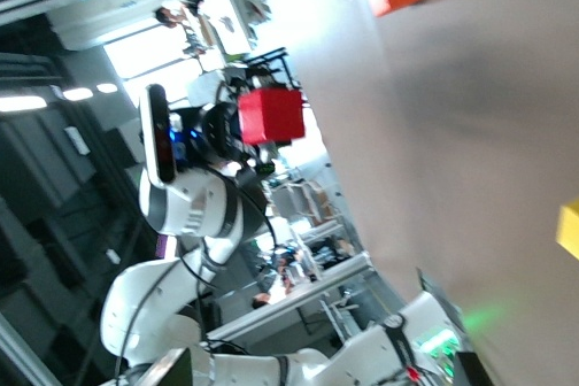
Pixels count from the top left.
The separation between the fingertips and the red block seen at (270,112) measures 0.35m.
